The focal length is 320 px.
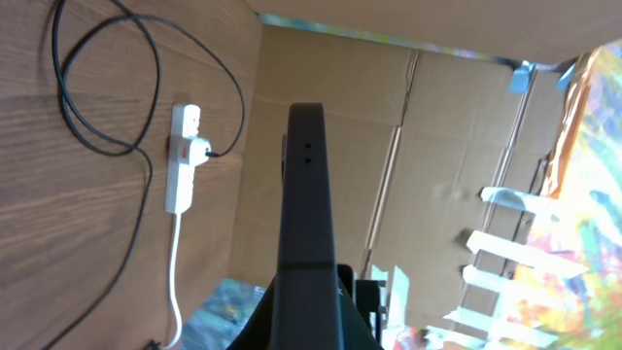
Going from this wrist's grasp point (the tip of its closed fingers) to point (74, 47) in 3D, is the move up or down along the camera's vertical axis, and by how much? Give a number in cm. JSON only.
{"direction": "up", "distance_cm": 17.7}

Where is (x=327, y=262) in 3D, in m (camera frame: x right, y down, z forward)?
(0.004, 0.020, 0.074)

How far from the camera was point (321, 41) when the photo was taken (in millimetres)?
909

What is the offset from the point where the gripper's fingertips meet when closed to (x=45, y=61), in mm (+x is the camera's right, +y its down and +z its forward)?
(-273, -151, 226)

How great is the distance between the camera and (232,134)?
0.852 meters

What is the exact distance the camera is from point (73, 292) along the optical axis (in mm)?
420

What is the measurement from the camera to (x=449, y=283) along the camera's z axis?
37.73 inches

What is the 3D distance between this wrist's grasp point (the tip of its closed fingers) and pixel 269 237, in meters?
0.951

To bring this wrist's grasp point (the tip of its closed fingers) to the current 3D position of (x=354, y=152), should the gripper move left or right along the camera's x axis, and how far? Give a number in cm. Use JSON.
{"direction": "right", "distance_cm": 12.6}

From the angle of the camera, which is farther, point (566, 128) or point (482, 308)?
point (482, 308)

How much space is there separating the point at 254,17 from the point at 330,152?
16.64 inches

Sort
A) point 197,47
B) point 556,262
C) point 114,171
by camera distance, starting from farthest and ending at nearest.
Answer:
point 556,262, point 197,47, point 114,171

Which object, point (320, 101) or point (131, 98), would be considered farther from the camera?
point (320, 101)

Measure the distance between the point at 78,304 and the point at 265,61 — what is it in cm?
74.6

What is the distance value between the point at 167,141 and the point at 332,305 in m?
0.569

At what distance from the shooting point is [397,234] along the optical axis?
0.956 m

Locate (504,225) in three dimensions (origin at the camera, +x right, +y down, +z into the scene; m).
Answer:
(0.560, 0.143, 0.911)

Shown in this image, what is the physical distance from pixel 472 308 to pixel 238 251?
29.85 inches

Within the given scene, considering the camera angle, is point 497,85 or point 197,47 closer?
point 197,47

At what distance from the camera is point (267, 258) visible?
1036mm

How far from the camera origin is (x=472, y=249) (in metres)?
0.930

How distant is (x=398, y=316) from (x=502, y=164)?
556 millimetres

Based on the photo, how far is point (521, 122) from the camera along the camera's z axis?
0.864 meters

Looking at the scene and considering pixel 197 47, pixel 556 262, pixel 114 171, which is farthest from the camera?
pixel 556 262

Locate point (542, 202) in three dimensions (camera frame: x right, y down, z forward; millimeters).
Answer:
(654, 77, 887)

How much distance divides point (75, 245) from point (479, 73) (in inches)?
38.07

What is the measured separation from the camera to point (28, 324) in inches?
14.33
